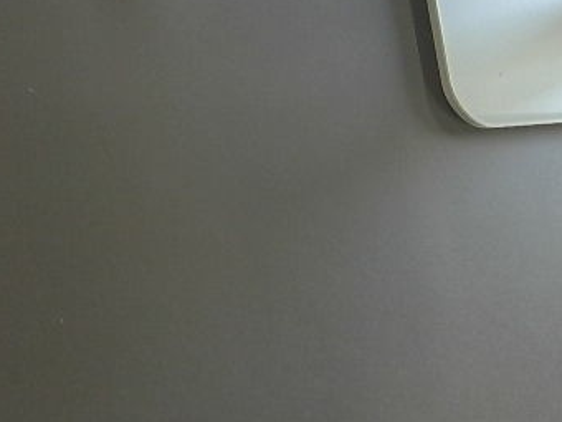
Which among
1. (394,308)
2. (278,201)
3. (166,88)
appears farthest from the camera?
(394,308)

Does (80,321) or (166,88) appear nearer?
(80,321)

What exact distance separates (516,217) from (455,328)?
0.097 metres

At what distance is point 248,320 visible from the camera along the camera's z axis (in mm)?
421

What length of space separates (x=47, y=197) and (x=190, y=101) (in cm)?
9.7

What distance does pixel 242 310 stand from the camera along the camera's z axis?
0.420 metres

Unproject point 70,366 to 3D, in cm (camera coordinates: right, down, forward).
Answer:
(-10.1, 7.4, 36.6)

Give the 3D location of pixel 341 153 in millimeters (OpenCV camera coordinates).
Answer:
(36, -35, 469)

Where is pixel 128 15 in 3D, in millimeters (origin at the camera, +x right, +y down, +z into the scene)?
(-82, -105, 404)

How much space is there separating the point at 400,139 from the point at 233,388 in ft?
0.627

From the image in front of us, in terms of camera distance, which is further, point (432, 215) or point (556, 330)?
point (556, 330)

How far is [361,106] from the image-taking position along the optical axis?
0.482 m

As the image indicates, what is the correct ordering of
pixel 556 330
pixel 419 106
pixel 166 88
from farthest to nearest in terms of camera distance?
pixel 556 330 → pixel 419 106 → pixel 166 88

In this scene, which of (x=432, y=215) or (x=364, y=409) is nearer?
(x=364, y=409)

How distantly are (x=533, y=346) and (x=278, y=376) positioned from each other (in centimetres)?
19.9

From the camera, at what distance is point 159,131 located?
406 millimetres

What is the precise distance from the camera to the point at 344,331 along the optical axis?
1.489 ft

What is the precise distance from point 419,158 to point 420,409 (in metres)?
0.155

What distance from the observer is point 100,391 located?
1.224ft

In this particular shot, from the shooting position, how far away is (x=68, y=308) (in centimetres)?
37.0

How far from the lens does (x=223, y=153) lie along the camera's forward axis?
1.396ft

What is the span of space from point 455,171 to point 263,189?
5.84 inches

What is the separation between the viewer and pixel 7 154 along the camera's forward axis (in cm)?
36.2
